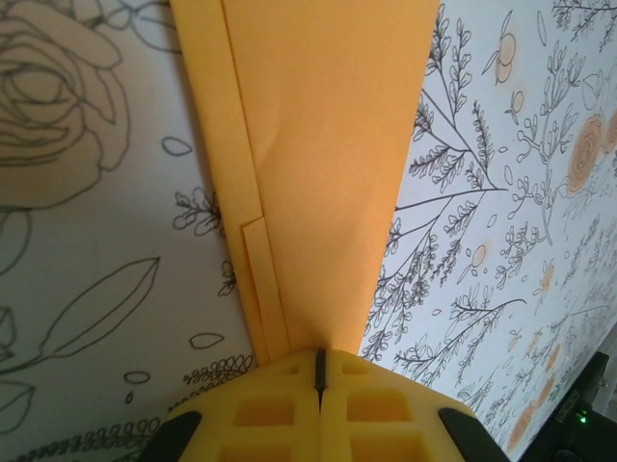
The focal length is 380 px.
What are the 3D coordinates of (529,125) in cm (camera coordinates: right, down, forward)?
(7.9, -3.8, 13.5)

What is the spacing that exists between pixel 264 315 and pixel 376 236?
0.032 m

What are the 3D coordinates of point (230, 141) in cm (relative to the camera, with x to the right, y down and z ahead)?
(-1.3, -1.5, 6.2)

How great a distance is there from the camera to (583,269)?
0.827ft

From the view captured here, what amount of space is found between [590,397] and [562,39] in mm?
414

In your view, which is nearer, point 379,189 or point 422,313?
point 379,189

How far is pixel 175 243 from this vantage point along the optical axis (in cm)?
6.3

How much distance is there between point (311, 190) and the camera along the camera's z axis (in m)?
0.074

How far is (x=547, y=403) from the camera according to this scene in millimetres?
310

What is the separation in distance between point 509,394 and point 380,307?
6.80 inches

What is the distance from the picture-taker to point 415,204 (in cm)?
10.3

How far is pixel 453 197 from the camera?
0.115m

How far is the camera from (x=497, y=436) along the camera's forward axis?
0.238 meters

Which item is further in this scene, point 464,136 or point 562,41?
point 562,41

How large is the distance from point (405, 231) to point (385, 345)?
0.037 meters

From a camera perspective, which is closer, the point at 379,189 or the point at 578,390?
the point at 379,189

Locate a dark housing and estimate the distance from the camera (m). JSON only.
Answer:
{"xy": [591, 390], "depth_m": 0.388}

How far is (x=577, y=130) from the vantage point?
0.550 feet
